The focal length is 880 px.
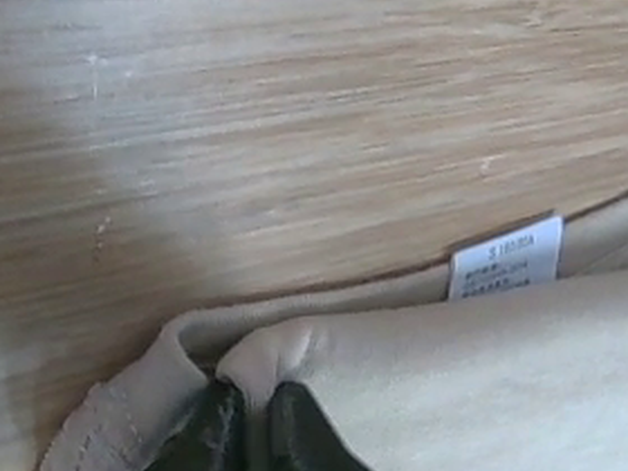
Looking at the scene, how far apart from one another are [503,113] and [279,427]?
0.07m

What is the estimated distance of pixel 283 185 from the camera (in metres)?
0.14

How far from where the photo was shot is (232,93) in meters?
0.12

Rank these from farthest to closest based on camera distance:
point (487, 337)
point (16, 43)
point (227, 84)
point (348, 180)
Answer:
point (487, 337)
point (348, 180)
point (227, 84)
point (16, 43)

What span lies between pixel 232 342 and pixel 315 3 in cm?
5.8

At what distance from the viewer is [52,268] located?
12.1 cm

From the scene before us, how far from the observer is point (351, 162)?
5.64 inches

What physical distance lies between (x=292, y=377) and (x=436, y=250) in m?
0.04

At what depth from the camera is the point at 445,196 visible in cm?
16.3

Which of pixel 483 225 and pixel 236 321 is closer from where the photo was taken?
pixel 236 321

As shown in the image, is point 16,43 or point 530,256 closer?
point 16,43

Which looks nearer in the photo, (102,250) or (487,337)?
(102,250)

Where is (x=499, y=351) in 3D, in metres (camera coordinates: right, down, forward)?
(0.037, 0.023, 0.178)

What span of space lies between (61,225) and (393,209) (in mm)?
62

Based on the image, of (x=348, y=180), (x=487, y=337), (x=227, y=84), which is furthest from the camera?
(x=487, y=337)

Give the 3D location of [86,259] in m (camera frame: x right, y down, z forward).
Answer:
(-0.032, 0.003, 0.123)

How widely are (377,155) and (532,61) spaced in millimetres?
34

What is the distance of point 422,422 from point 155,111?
92 millimetres

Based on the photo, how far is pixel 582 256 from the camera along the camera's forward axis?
0.20 m

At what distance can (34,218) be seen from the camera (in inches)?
4.51

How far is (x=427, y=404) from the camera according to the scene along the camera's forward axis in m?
0.17

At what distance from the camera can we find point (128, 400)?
0.451 feet

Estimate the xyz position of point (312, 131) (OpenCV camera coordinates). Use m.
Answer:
(0.000, -0.016, 0.135)
